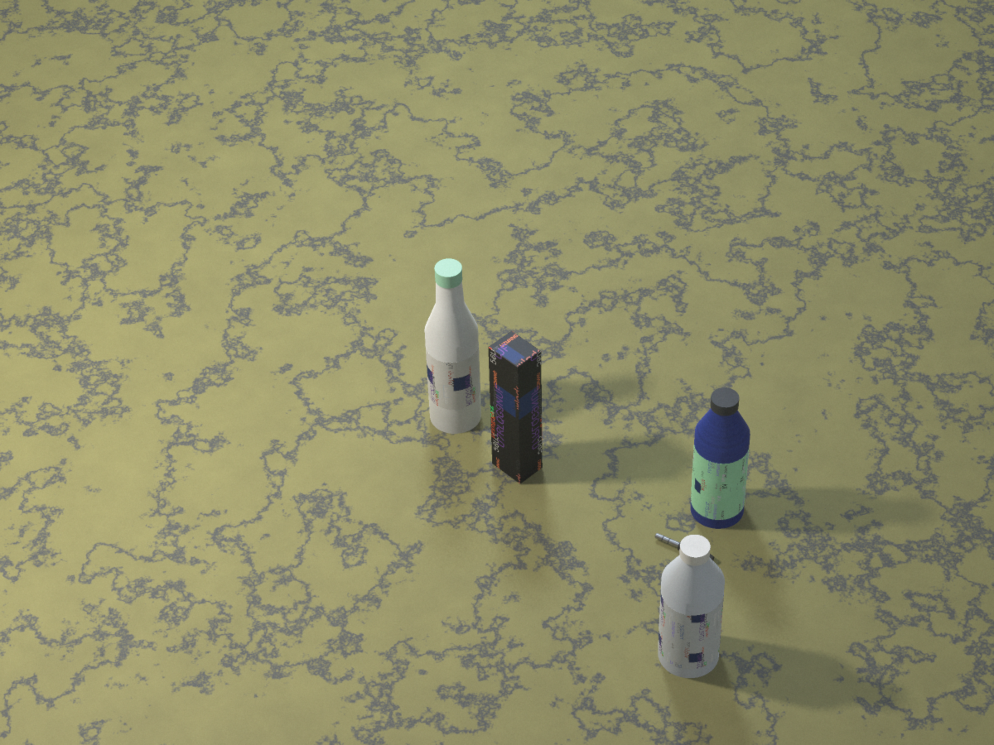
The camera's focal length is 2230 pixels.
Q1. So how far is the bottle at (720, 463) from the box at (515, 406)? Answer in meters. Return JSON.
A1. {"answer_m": 0.23}

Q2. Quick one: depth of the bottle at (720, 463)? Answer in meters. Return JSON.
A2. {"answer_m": 2.39}

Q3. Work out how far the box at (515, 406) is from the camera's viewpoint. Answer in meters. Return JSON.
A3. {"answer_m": 2.43}

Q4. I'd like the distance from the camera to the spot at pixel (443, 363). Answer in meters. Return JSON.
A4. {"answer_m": 2.49}

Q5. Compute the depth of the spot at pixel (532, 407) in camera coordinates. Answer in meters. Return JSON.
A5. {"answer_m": 2.45}

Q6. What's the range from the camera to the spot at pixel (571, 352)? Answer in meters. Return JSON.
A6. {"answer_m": 2.66}

